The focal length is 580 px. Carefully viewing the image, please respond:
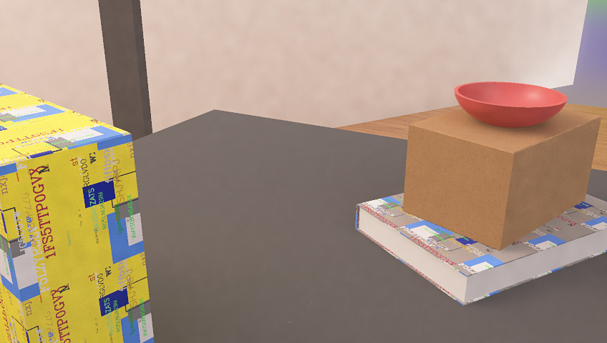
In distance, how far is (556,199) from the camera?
0.468 meters

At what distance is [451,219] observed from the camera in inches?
17.78

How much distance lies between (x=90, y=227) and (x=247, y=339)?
0.145 m

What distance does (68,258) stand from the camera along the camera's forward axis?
26.0 centimetres

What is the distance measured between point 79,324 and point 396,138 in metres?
0.540

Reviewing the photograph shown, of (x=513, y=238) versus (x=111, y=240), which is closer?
(x=111, y=240)

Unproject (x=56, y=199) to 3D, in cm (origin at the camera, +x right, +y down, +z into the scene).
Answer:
(-10.6, 1.2, 24.9)

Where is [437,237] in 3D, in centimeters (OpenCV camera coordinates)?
(10.4, 5.1, 44.5)

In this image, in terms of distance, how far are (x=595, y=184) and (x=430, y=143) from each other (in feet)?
0.872

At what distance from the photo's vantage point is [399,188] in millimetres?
598

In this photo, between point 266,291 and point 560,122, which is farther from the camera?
point 560,122

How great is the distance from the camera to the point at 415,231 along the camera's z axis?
0.455 meters

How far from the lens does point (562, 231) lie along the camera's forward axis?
0.455 metres

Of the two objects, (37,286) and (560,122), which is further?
(560,122)

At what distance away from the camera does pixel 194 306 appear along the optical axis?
0.401 meters

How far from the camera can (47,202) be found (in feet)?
0.807

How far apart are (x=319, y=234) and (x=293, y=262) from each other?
0.176 feet
